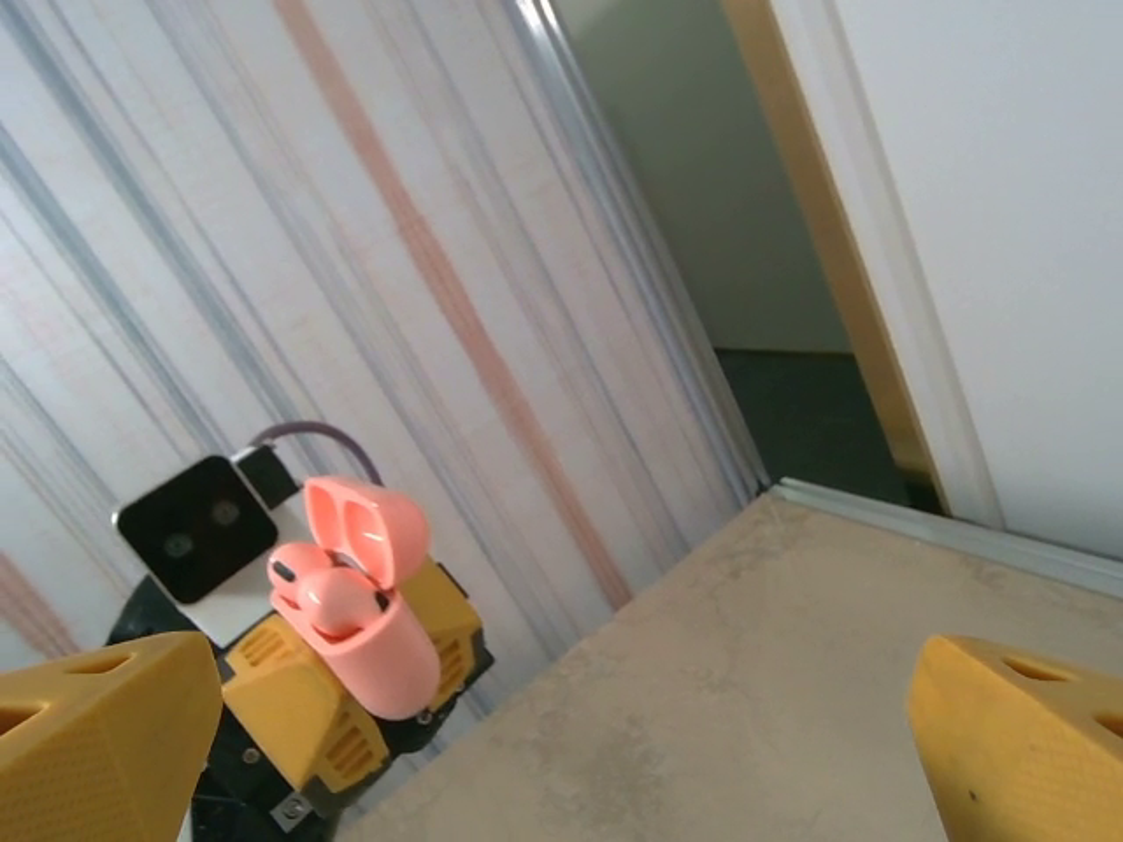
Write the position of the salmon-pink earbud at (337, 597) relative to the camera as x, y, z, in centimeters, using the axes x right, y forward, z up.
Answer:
(-4.9, 15.4, -4.0)
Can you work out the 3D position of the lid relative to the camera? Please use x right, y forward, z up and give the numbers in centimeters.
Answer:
(-4.6, 16.3, -2.5)
